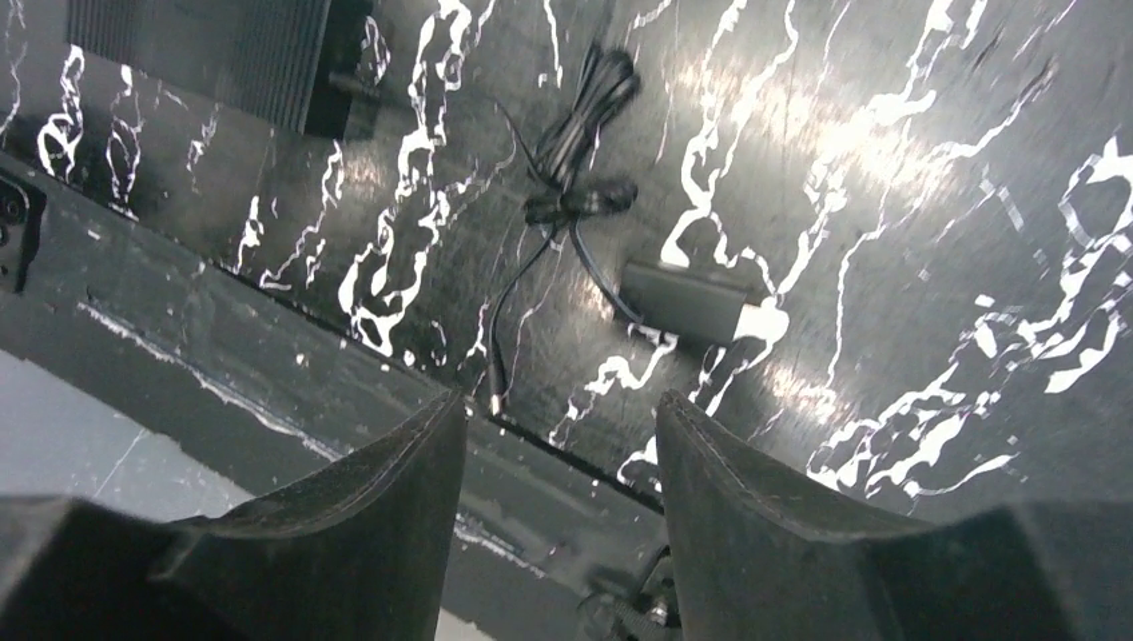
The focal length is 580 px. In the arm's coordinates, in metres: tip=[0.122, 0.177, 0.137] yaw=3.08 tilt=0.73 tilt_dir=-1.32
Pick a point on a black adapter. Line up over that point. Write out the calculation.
Black adapter: at (698, 306)
Spot straight below the gripper: (620, 314)
Error right in the picture ≈ 0.036 m
Error up in the picture ≈ 0.005 m
Picture right, in the arm's axes = (cos(yaw), sin(yaw)) = (cos(3.08), sin(3.08)) = (-0.998, 0.062)
Picture up, in the arm's axes = (-sin(yaw), cos(yaw)) = (-0.062, -0.998)
Move = error right × picture right + error up × picture up = 0.036 × (-0.998, 0.062) + 0.005 × (-0.062, -0.998) = (-0.036, -0.003) m
Target = tip + move = (0.122, 0.177) + (-0.036, -0.003) = (0.086, 0.174) m
Distance to move = √((-0.036)² + (-0.003)²) = 0.036 m
Already lined up (within 0.02 m)? 0.036 ≥ 0.02, so no
